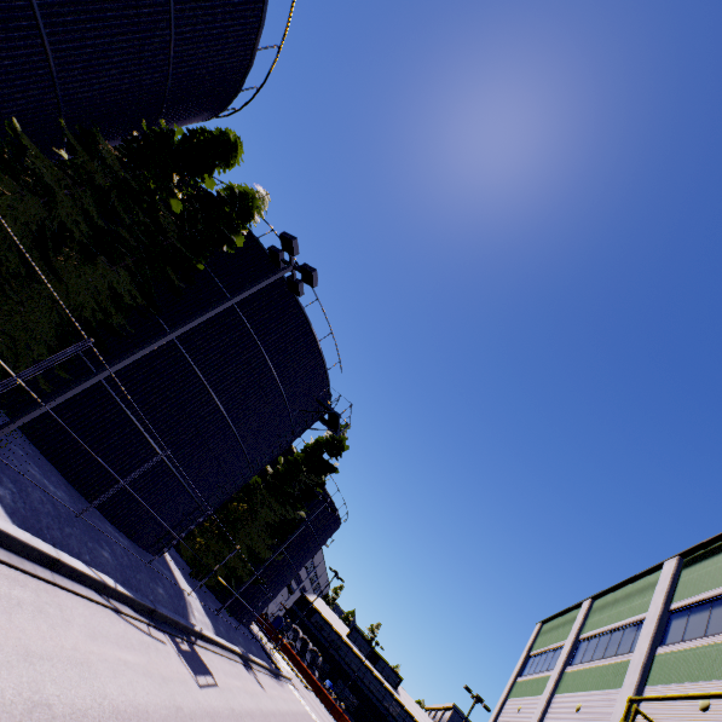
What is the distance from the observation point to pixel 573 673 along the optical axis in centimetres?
1874

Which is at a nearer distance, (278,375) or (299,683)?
(278,375)

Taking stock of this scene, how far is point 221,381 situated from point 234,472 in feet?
17.9

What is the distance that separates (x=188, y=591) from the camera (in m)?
20.2

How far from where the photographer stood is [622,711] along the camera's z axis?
13.1 metres

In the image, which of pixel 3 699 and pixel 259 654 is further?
pixel 259 654

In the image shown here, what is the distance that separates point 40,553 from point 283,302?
46.3ft

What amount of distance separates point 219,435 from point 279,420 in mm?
3613

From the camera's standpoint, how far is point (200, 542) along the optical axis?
27019 mm

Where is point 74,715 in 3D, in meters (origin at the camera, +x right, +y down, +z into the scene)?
(-3.86, 4.76, 5.08)

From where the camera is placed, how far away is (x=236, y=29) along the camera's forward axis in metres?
11.6

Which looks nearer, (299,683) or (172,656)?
(172,656)

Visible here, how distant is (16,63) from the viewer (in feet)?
28.1

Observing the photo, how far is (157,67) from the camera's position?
1099 cm

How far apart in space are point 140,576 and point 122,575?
2.50 metres

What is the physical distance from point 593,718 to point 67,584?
62.1ft

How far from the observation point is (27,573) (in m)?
6.72

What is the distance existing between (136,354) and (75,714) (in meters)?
8.15

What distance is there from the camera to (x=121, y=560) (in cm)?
1310

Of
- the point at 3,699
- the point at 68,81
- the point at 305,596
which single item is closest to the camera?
the point at 3,699

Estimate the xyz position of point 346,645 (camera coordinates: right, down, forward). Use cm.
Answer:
(-245, 4613, 6209)

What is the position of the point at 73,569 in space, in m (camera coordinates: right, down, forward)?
(-6.08, 4.39, 8.03)

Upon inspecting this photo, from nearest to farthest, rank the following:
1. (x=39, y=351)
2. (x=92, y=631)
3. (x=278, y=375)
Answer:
1. (x=92, y=631)
2. (x=39, y=351)
3. (x=278, y=375)
